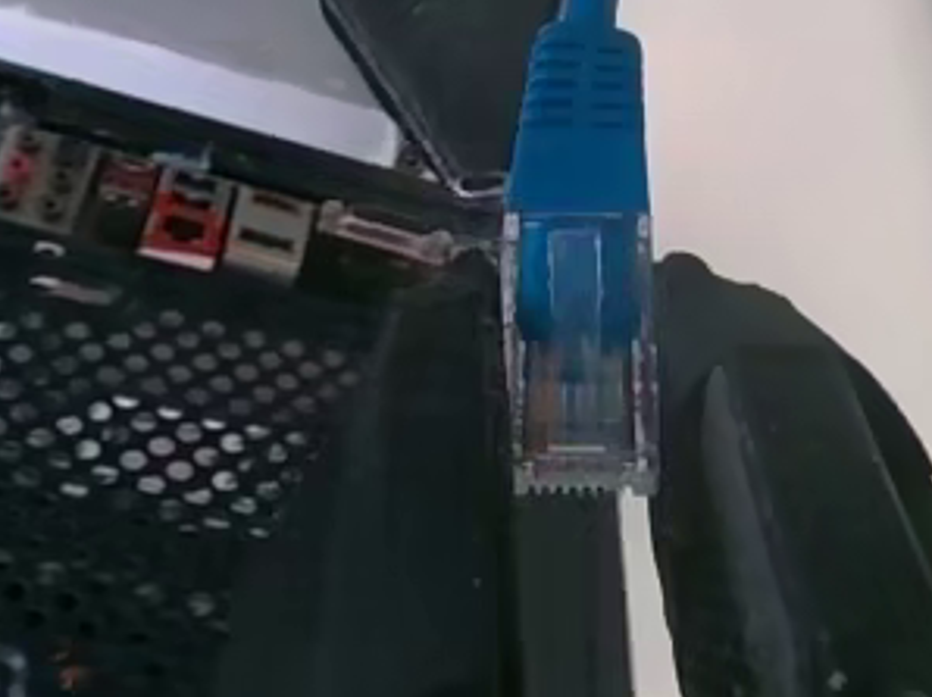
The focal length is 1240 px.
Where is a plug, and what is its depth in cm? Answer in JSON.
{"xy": [580, 207], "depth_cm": 8.9}
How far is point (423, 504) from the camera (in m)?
0.067
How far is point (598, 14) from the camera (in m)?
0.102
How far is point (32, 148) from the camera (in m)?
0.331
